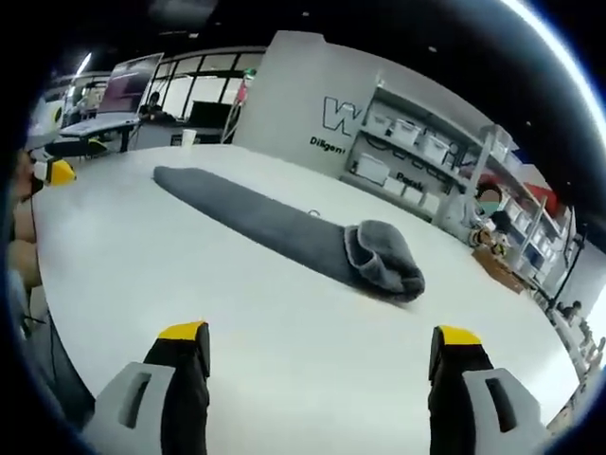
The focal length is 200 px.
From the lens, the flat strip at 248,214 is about 33.8 cm away.
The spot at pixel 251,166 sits 72.4 cm from the camera.
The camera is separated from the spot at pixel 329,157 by 262.9 cm.
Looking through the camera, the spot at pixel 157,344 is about 6.7 cm away.
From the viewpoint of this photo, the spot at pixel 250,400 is 10.5 cm away.
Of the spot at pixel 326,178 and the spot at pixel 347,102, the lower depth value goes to the spot at pixel 326,178.
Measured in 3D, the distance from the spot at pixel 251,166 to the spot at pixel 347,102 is 231.1 cm.
